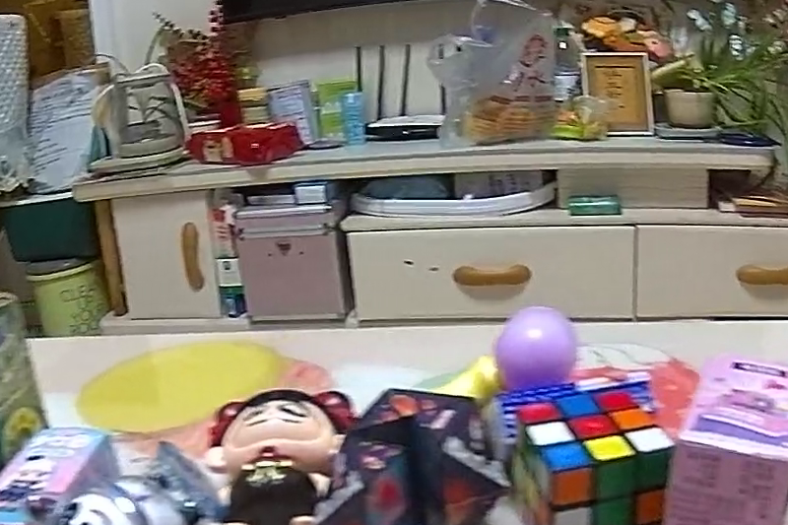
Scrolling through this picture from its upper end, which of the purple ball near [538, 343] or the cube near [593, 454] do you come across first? the purple ball
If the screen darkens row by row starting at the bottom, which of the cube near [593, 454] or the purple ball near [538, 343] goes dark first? the cube
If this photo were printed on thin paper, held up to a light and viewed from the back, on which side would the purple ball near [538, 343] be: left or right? left
